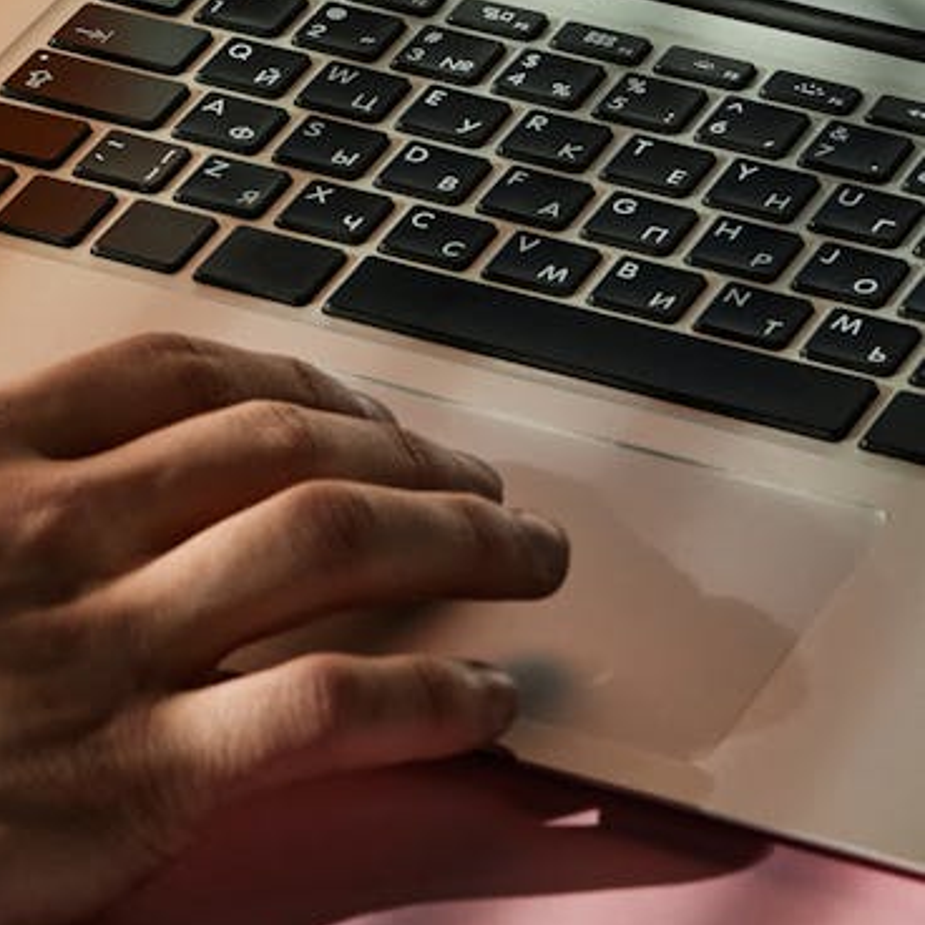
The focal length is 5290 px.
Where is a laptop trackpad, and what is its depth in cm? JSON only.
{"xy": [644, 586], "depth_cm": 82.9}
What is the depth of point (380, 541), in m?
0.812
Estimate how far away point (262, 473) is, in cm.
82.7
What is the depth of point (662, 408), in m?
0.862
